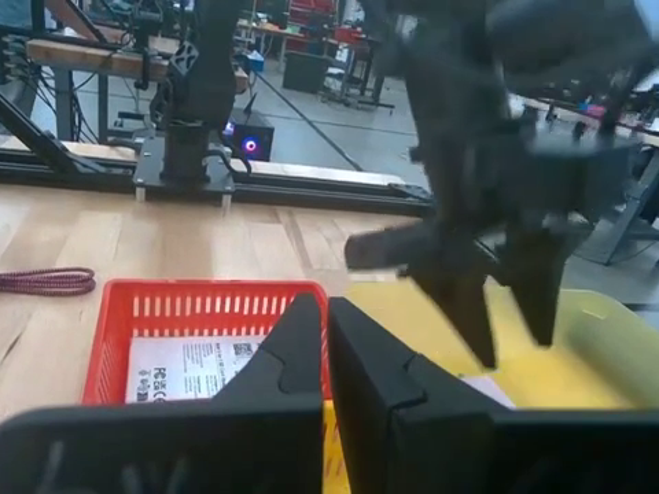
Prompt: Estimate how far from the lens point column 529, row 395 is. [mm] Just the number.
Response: 372

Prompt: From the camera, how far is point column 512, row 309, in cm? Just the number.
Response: 39.8

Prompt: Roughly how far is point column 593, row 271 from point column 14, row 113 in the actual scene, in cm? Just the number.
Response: 314.6

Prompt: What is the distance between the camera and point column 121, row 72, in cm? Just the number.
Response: 159.8

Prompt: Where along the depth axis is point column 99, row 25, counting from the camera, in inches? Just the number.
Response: 66.4

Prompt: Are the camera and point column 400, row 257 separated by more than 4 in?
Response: yes

